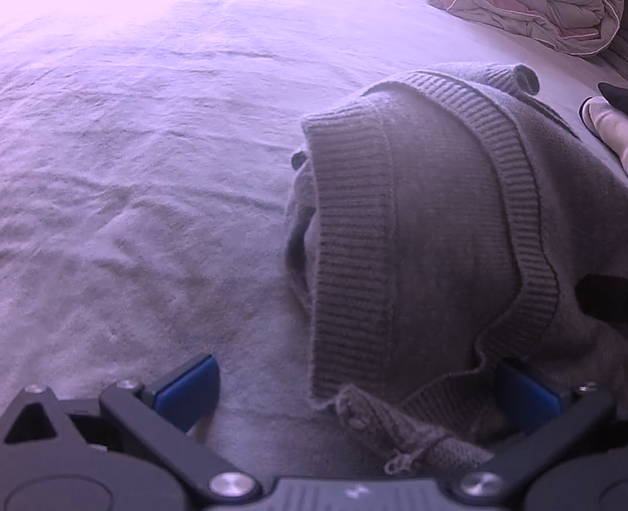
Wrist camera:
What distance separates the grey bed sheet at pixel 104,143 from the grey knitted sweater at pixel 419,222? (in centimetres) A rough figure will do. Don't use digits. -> twenty centimetres
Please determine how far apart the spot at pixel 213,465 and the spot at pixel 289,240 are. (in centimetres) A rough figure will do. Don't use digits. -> thirteen centimetres
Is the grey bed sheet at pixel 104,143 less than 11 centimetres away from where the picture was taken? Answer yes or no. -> no
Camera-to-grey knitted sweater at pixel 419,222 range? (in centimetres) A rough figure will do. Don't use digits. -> thirteen centimetres
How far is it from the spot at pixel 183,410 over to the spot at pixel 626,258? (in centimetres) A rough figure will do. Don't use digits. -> seventeen centimetres
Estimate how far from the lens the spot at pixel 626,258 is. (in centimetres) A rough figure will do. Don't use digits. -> fourteen centimetres
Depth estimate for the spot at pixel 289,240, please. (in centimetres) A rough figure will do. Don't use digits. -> nineteen centimetres
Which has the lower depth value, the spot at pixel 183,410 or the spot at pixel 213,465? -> the spot at pixel 213,465
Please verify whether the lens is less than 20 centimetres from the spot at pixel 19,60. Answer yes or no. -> no
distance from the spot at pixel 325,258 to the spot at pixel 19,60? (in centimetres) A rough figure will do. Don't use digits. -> forty-one centimetres
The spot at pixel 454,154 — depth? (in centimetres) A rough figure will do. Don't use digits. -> thirteen centimetres
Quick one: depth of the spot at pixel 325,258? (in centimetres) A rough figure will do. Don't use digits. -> thirteen centimetres
